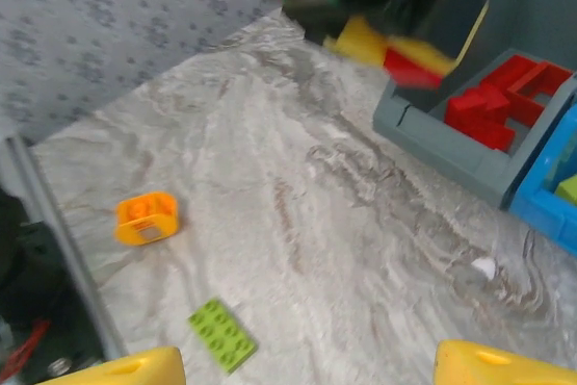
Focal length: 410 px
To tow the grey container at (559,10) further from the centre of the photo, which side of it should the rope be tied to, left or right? Right
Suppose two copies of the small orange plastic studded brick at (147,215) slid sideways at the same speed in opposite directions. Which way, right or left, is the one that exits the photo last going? Right
